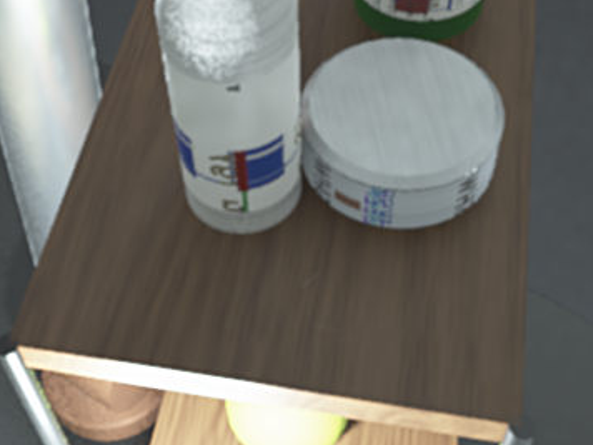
Relative to the camera, the can at column 400, row 132 sits at a depth of 41 centimeters.
As far as I can tell, the bottle at column 230, row 52 is 34 centimeters from the camera.
The camera sees the spot at pixel column 592, row 377 at a depth of 104 centimeters.
From the camera, the spot at pixel column 74, row 380 is more distant than the spot at pixel column 122, row 47 by 44 centimeters.
Between the spot at pixel column 405, row 179 and the spot at pixel column 135, row 394, the one that lies farther from the camera is the spot at pixel column 135, row 394.
Relative to the camera, the spot at pixel column 54, row 404 sits at a depth of 99 centimeters.
